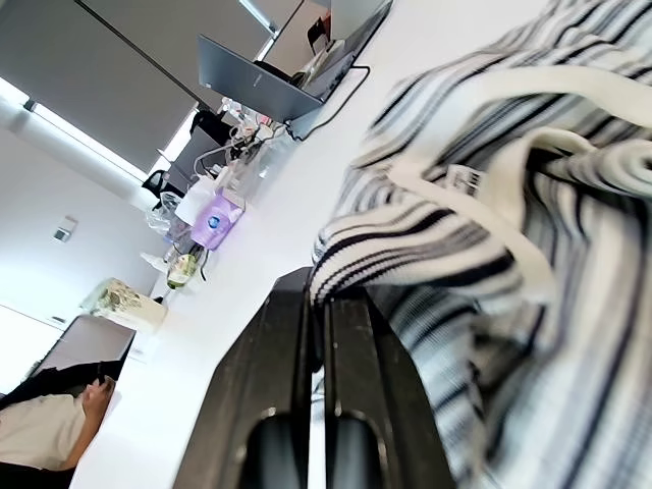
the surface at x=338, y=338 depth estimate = 0.063 meters
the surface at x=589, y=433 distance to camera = 0.094 meters
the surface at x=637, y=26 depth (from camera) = 0.152 meters
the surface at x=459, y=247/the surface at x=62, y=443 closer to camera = The surface at x=459, y=247
